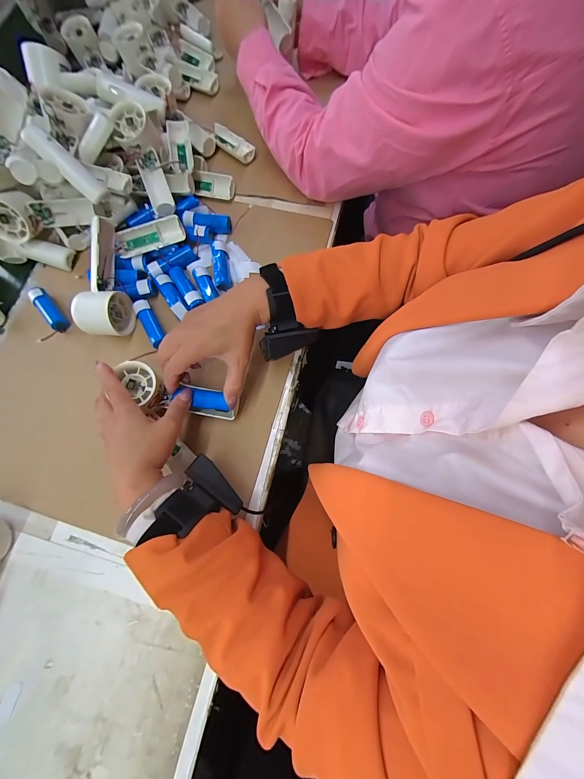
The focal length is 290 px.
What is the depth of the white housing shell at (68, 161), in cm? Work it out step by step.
Opposite edges: (24, 127), (103, 199)
Actual span ≈ 13.5 cm
Span in the image = √((103 − 24)² + (199 − 127)²) = 107 px
Depth = focal length × actual span / span in the image = 290 × 13.5 / 107 = 36.6 cm
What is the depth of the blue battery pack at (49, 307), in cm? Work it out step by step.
Opposite edges: (32, 288), (66, 331)
Actual span ≈ 7.8 cm
Span in the image = √((66 − 32)² + (331 − 288)²) = 55 px
Depth = focal length × actual span / span in the image = 290 × 7.8 / 55 = 41.1 cm
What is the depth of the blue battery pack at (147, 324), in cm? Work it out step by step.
Opposite edges: (135, 301), (159, 345)
Actual span ≈ 7.0 cm
Span in the image = √((159 − 135)² + (345 − 301)²) = 50 px
Depth = focal length × actual span / span in the image = 290 × 7.0 / 50 = 40.6 cm
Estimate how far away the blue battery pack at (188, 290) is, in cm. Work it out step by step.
Opposite edges: (174, 266), (196, 306)
Actual span ≈ 6.6 cm
Span in the image = √((196 − 174)² + (306 − 266)²) = 46 px
Depth = focal length × actual span / span in the image = 290 × 6.6 / 46 = 41.6 cm
